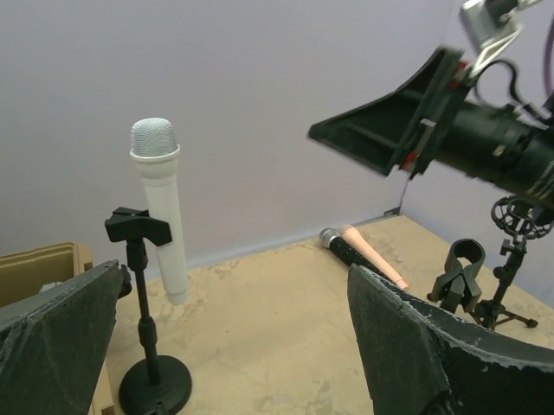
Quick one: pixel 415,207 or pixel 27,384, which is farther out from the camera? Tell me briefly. When pixel 27,384 and pixel 415,207 are compared by camera distance, the farther is pixel 415,207.
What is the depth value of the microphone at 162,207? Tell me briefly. In this image, the depth of the microphone at 162,207 is roughly 0.392 meters.
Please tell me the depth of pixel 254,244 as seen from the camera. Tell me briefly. Pixel 254,244 appears at a camera distance of 0.931 meters.
